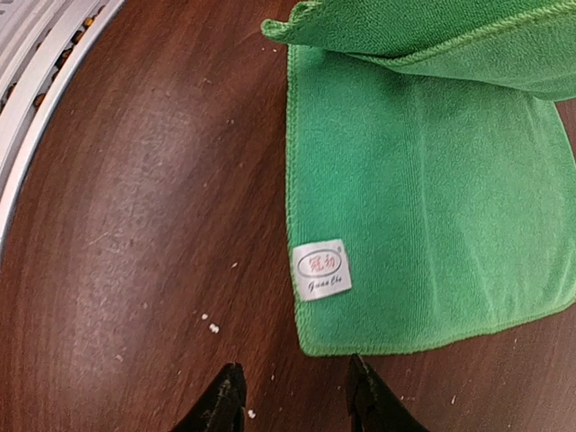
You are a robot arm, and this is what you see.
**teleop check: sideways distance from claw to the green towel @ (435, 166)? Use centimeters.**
right: 8.5 cm

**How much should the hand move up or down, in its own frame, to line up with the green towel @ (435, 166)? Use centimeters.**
up: 4.5 cm

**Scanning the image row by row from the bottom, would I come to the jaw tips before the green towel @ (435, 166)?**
yes

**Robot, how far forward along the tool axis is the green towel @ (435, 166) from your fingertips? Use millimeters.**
around 105 mm

